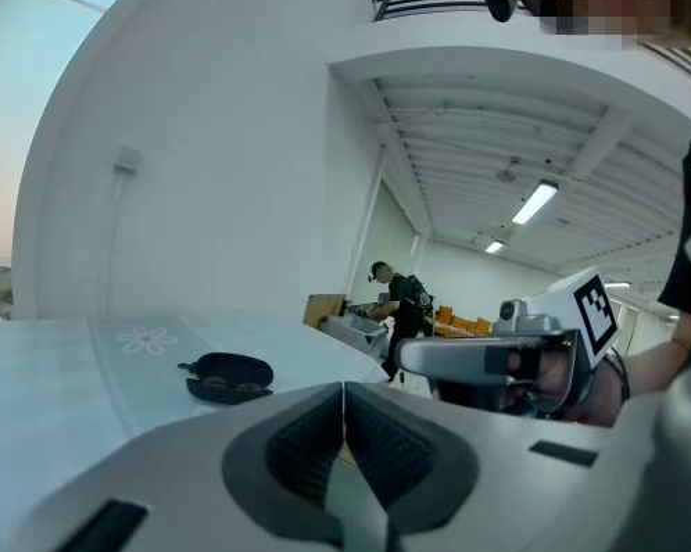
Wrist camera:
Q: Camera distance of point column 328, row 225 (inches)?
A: Estimated at 64.1 inches.
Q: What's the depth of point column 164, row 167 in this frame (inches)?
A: About 23.4 inches from the camera.
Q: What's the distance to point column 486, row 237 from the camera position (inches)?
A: Approximately 154.8 inches.
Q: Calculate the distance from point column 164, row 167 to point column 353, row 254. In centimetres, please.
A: About 173.2 centimetres apart.
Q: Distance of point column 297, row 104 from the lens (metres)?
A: The camera is 1.013 metres from point column 297, row 104.
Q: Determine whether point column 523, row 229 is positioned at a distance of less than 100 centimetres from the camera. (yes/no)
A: no
